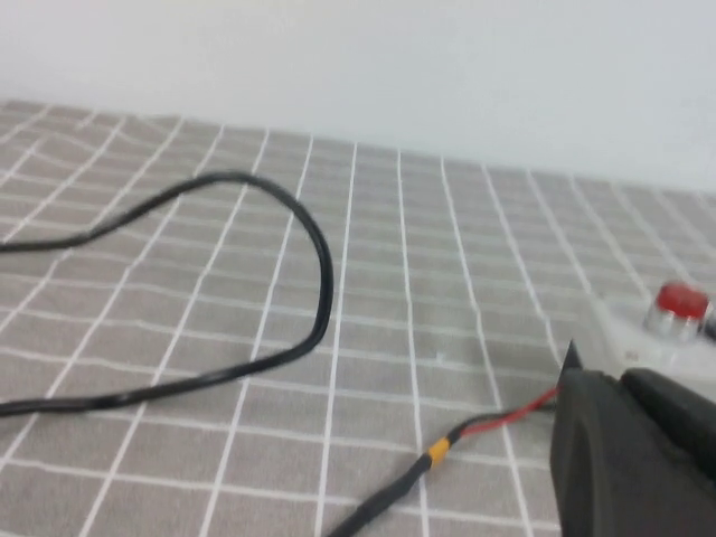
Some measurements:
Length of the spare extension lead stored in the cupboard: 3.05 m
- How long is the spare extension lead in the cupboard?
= 3.05 m
- Please give distance of point 546,309 from the button switch seen at 680,301. Give it in m. Digits only.
= 0.152
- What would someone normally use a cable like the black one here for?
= A cable like that is normally used to carry electrical power or signals.
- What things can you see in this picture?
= Tiled surface, black cables, red wire, red button on a pale box, dark gripper part
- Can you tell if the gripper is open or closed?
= No, only a dark part at the lower right is in view, so I can't tell whether it's open or closed.
